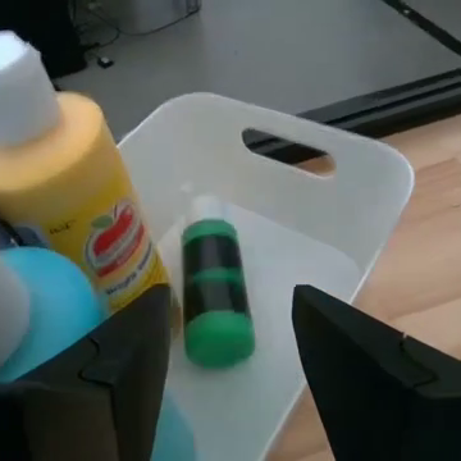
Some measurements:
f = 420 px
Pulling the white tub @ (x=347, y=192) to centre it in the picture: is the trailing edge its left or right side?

right

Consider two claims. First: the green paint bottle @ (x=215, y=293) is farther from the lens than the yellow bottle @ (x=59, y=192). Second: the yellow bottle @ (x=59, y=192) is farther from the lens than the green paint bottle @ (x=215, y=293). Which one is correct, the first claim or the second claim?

the first claim

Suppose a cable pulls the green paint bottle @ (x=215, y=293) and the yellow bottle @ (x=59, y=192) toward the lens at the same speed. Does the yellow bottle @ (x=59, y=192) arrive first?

yes

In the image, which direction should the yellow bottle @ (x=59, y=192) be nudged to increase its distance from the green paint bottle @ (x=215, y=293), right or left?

left

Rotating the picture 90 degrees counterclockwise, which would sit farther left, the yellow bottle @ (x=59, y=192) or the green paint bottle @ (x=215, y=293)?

the yellow bottle

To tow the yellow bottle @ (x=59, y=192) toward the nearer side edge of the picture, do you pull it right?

no

